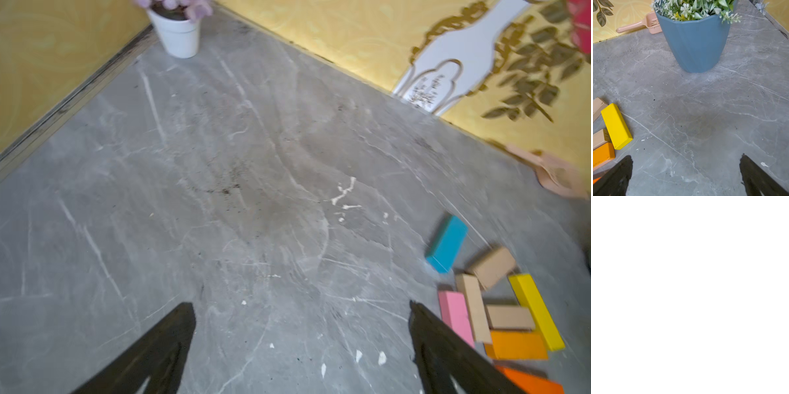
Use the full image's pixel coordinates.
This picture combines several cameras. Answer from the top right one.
Input: Can u tell how long the yellow block at pixel <615, 125> is
Output: From one end to the other, the yellow block at pixel <615, 125> is roughly 9.2 centimetres.
